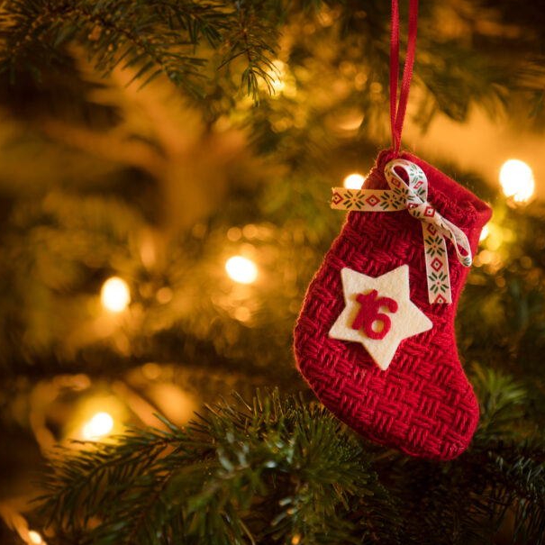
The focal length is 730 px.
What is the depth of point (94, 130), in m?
0.528
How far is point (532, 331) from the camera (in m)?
0.335
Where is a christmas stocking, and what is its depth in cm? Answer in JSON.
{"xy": [396, 311], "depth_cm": 25.3}
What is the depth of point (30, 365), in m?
0.388
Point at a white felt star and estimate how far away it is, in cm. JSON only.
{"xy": [379, 313], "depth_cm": 25.1}
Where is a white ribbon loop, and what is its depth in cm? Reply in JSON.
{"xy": [419, 211], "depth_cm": 24.6}
